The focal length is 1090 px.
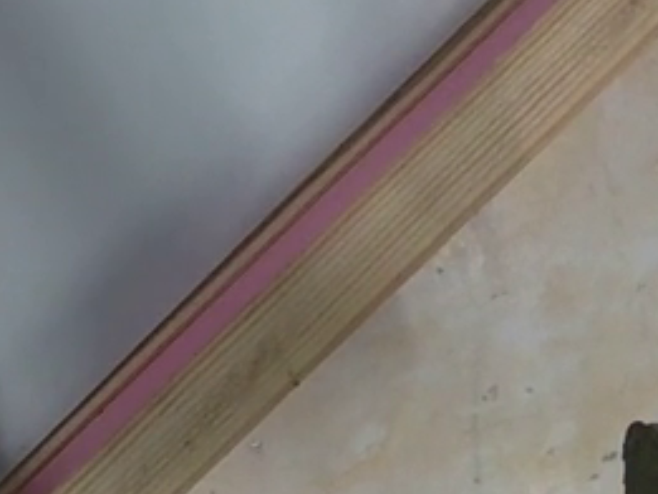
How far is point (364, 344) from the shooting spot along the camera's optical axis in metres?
0.18

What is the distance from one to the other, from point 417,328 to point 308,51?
0.05m

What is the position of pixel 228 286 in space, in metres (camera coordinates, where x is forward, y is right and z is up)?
(0.154, -0.014, -0.006)

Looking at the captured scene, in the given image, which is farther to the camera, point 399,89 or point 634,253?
point 634,253

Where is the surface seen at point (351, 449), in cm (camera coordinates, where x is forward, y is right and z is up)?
(18.2, 0.4, -3.4)

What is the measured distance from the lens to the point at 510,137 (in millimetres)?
153

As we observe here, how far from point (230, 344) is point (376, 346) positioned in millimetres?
34

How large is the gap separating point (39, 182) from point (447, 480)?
0.294 feet

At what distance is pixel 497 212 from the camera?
177 mm

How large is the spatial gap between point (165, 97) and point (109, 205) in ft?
0.06

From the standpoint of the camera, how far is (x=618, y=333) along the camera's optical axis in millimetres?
194

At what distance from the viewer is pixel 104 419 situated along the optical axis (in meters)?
0.15

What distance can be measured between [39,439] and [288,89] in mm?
62

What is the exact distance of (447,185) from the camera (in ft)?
0.50

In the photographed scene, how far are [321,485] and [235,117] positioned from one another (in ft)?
0.22

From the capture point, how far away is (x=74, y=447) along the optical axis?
0.15 metres

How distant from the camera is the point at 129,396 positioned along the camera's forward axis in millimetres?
154

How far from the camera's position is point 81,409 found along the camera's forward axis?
0.515 feet

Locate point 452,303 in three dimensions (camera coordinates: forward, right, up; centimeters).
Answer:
(17.9, 2.0, -1.0)
